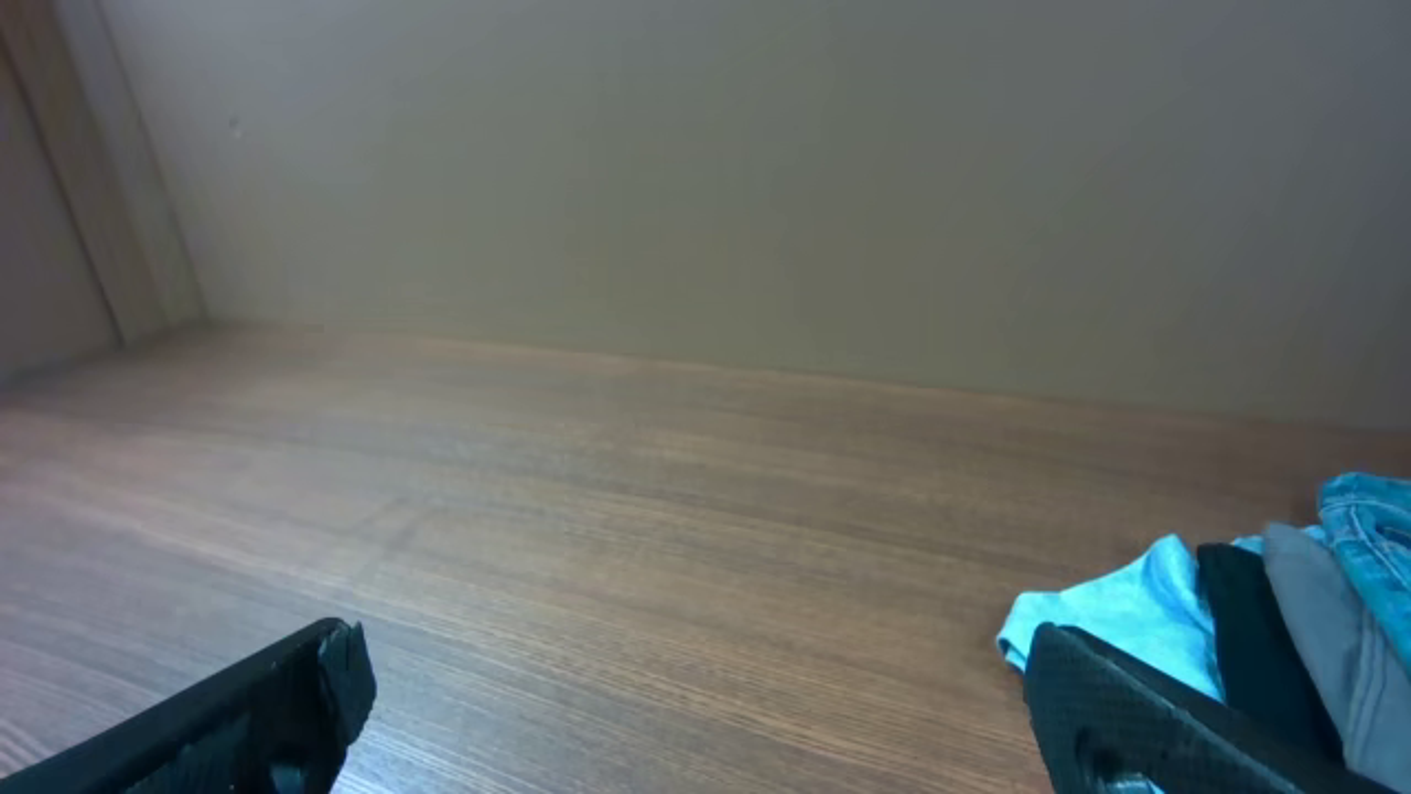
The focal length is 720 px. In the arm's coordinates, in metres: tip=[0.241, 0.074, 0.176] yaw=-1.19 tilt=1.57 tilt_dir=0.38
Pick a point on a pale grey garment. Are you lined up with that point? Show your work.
Pale grey garment: at (1339, 640)
Going straight down, the gripper lands: below the image
Gap right in the image ≈ 0.253 m
Gap up in the image ≈ 0.153 m
Image right, in the arm's axes = (cos(yaw), sin(yaw)) = (cos(-1.19), sin(-1.19)) = (0.372, -0.928)
Image up, in the arm's axes = (-sin(yaw), cos(yaw)) = (0.928, 0.372)
Move = gap right * image right + gap up * image up = 0.253 * (0.372, -0.928) + 0.153 * (0.928, 0.372) = (0.236, -0.178) m
Target = tip + move = (0.241, 0.074) + (0.236, -0.178) = (0.477, -0.104) m
Length of the move = sqrt(0.236^2 + (-0.178)^2) = 0.296 m
Lined up (within 0.02 m)? 0.296 >= 0.02, so no
